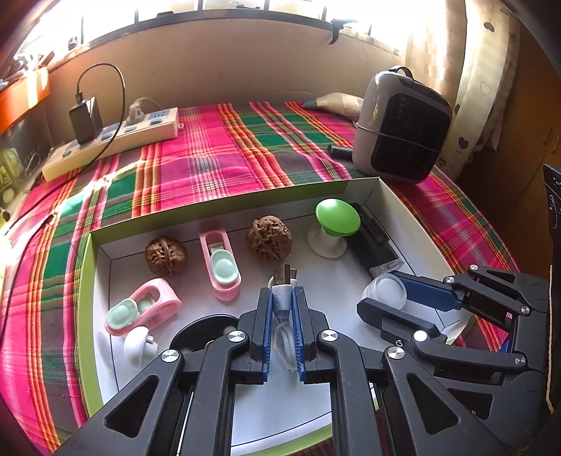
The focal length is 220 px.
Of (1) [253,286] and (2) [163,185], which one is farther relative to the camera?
(2) [163,185]

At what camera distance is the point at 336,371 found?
6.1 cm

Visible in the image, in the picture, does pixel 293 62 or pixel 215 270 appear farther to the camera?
pixel 293 62

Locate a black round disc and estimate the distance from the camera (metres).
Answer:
(201, 329), 0.093 metres

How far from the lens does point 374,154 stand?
208mm

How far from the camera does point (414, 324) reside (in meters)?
0.092

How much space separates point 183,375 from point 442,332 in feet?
0.596

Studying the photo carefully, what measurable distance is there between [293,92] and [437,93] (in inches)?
14.56

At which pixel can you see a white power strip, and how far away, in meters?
(112, 145), 0.214 meters

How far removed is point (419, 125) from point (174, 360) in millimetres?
275

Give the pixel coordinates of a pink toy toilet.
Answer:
(220, 261)

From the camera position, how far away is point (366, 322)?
0.124 m

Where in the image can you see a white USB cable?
[283, 293]

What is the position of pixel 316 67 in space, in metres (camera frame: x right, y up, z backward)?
(0.086, 0.408, -0.392)

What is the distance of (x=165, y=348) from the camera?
10.3cm

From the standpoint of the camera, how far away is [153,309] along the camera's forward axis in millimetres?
97

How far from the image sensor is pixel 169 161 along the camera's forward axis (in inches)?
8.41

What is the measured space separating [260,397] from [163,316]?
7.2 cm

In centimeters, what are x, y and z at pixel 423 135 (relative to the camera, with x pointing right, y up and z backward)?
(16.0, 11.6, -18.2)

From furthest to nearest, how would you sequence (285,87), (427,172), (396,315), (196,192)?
(285,87) → (427,172) → (196,192) → (396,315)

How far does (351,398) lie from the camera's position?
0.047 metres

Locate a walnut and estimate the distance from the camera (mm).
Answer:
(165,256), 116 mm

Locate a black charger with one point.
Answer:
[84, 119]
